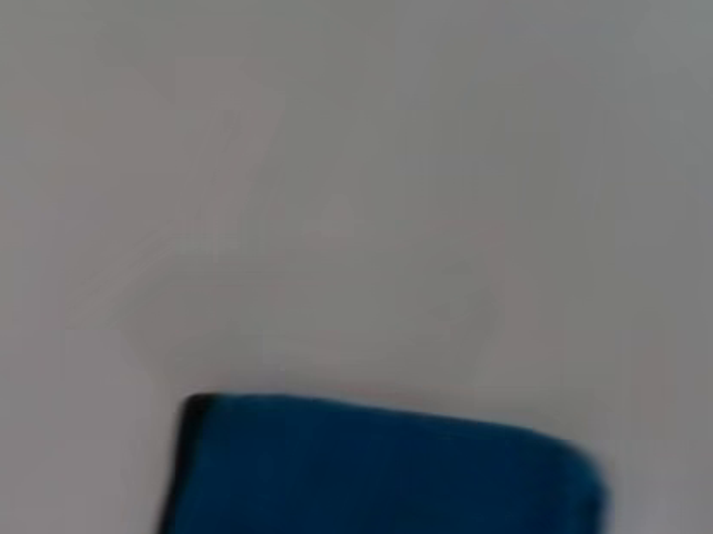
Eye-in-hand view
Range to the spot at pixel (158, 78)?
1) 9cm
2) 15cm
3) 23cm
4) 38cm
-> 4)
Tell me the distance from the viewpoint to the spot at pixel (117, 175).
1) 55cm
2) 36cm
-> 2)
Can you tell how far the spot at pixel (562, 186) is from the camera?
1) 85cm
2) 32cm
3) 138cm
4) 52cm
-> 2)
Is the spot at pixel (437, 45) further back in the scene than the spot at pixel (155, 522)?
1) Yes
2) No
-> 1)
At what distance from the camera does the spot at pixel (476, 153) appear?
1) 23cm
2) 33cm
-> 2)
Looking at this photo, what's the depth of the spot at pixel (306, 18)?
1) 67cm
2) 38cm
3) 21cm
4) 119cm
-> 2)
